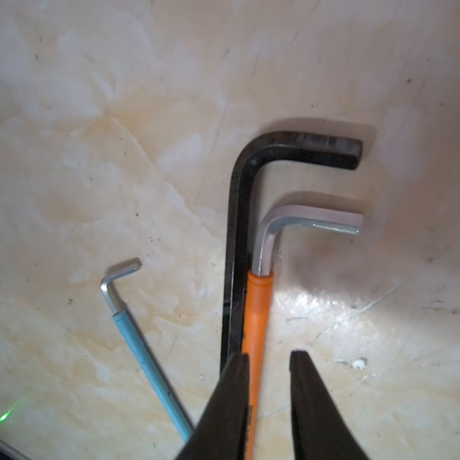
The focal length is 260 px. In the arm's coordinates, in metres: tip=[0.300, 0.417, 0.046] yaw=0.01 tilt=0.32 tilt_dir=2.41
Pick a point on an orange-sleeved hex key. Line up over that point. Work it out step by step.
Orange-sleeved hex key: pixel (258, 314)
Spot straight below the gripper: (280, 322)
Gap right in the image: about -0.009 m
Gap up in the image: about 0.007 m
Image right, in the arm's axes = (cos(yaw), sin(yaw)) = (cos(0.01), sin(0.01)) = (1.000, 0.010)
Image up, in the arm's axes = (-sin(yaw), cos(yaw)) = (-0.010, 1.000)
Move = gap right * image right + gap up * image up = -0.009 * (1.000, 0.010) + 0.007 * (-0.010, 1.000) = (-0.009, 0.007) m
Target = tip + move = (0.300, 0.417) + (-0.009, 0.007) = (0.291, 0.424) m
Length of the move = sqrt((-0.009)^2 + 0.007^2) = 0.011 m
Lined up already (within 0.02 m)? 0.011 < 0.02, so yes
